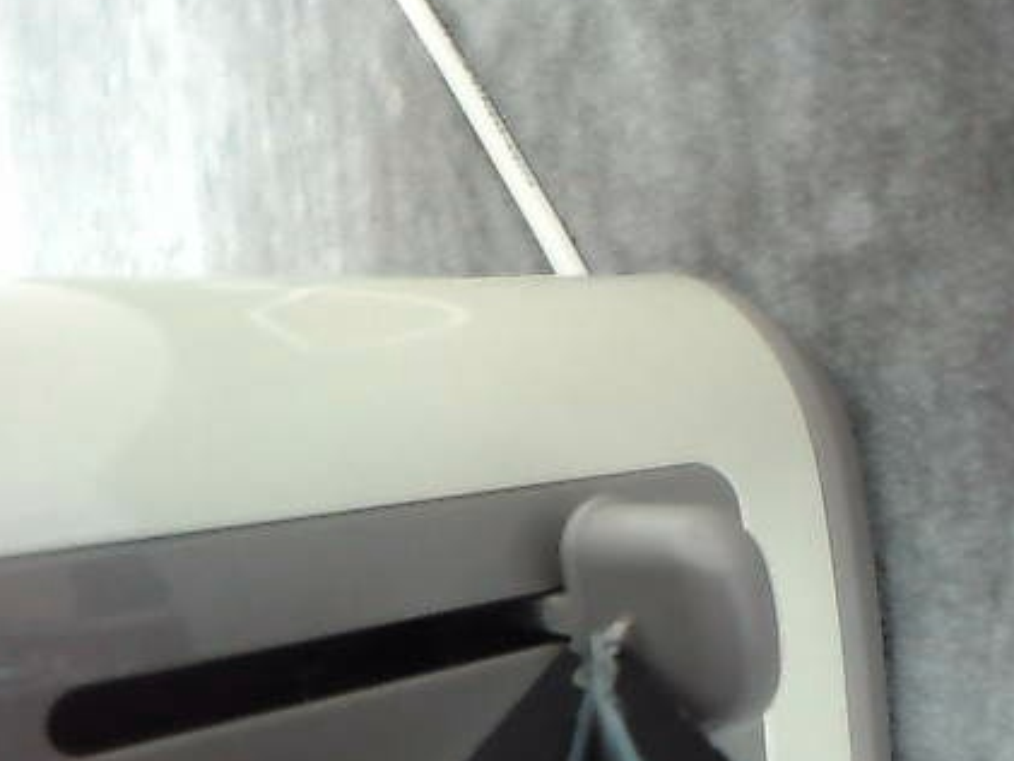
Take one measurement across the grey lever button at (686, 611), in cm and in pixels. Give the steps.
Physical size ≈ 2.8 cm
Edge pixels: (562, 611), (774, 611)
Size in pixels = 774 - 562 = 212 px
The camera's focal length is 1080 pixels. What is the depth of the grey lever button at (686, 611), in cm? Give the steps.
Distance from the camera = focal length * physical size / size in pixels = 1080 * 2.8 / 212 = 14.3 cm
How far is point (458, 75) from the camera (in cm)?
30.6
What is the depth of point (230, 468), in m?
0.13
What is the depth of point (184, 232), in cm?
55.0
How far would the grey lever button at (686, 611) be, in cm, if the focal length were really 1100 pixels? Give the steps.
Distance from the camera = focal length * physical size / size in pixels = 1100 * 2.8 / 212 = 14.5 cm
